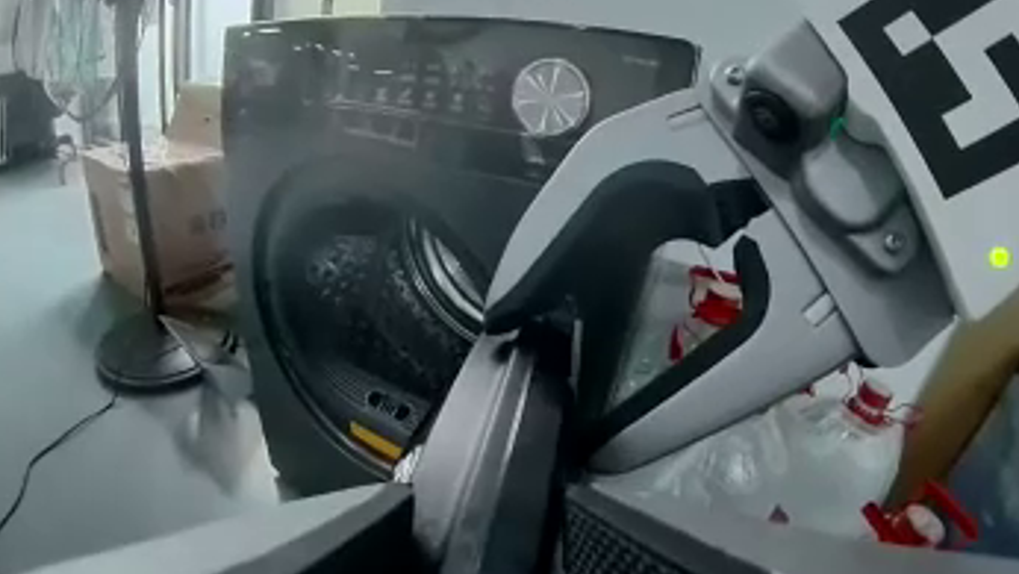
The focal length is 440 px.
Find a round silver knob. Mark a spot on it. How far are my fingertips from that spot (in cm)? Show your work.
Where the fingertips would meet: pixel (514, 477), depth ≈ 11.0 cm
Round silver knob: pixel (552, 92), depth ≈ 33.5 cm
Ahead = object depth − fingertip depth = 33.5 − 11.0 = 22.5 cm
Right of the fingertips ≈ 4.6 cm
Down from the fingertips ≈ -19.6 cm
Total distance = √(ahead² + right² + down²) = √(22.5² + 4.6² + (-19.6)²) = 30.2 cm
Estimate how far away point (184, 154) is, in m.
1.26
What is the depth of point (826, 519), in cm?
52.7
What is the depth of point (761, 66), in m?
0.10
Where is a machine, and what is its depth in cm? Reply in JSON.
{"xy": [390, 142], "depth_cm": 42.2}
